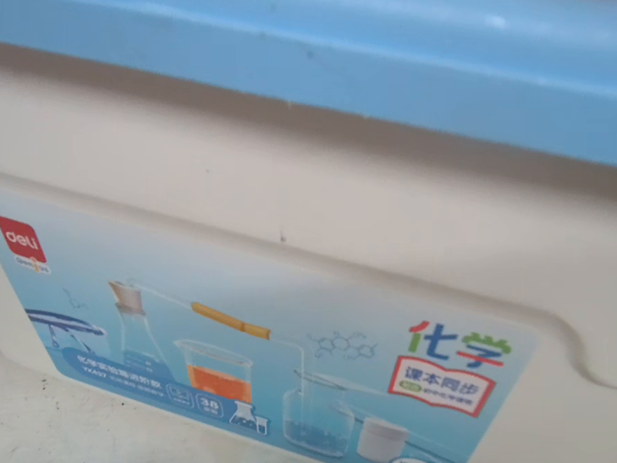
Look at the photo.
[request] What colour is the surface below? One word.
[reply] White
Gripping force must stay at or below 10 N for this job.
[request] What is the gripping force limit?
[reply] The gripping force limit is 10 N.
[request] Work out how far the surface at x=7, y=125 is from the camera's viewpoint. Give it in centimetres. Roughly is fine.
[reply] 12
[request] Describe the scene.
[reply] A white plastic box with a blue lid fills most of the view, seen close up and at a tilt. Its front has a light blue Deli label with Chinese text and pictures of chemistry glassware, including a beaker of orange liquid. A pale surface with a few dark specks shows at the lower left.
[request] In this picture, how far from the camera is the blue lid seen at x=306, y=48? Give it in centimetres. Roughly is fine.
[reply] 8
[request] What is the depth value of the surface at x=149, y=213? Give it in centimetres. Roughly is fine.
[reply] 13
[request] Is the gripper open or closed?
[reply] No gripper is visible
